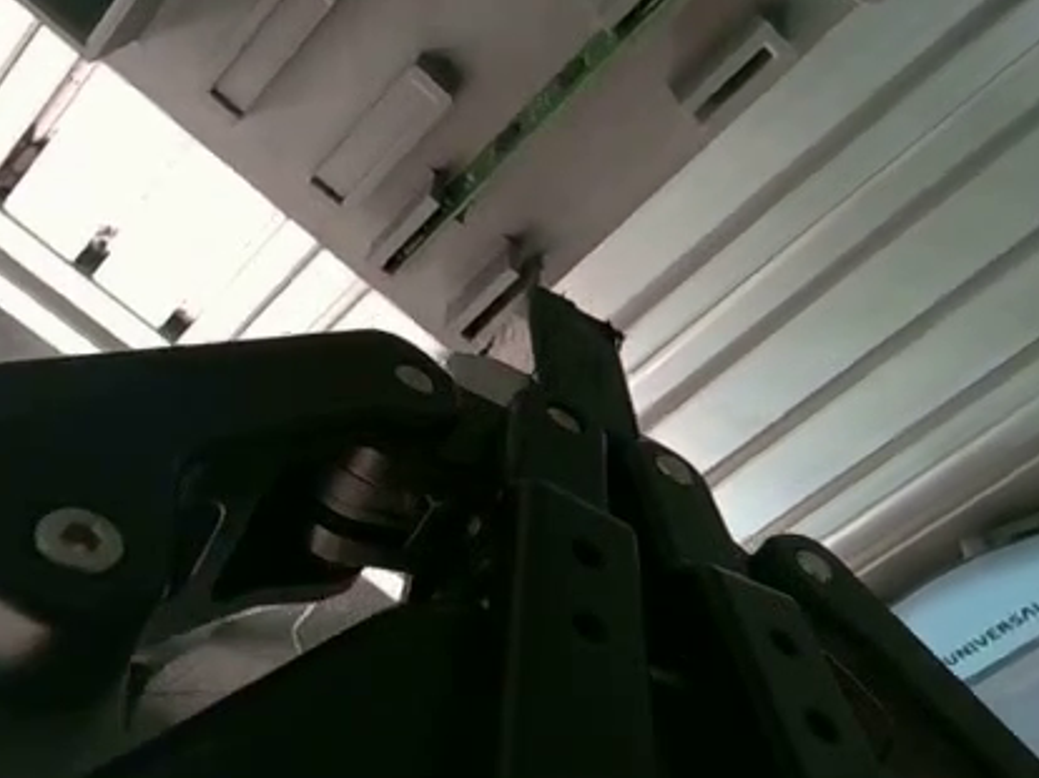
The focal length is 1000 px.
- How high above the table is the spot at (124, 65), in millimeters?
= 0
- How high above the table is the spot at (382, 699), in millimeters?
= 282
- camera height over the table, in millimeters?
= 335
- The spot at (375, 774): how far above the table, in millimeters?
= 290
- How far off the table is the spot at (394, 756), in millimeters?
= 288
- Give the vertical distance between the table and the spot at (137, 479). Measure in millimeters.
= 270
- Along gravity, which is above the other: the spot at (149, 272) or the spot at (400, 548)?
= spot at (400, 548)
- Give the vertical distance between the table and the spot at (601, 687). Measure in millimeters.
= 280
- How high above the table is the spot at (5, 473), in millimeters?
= 275
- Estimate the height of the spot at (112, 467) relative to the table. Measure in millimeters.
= 270
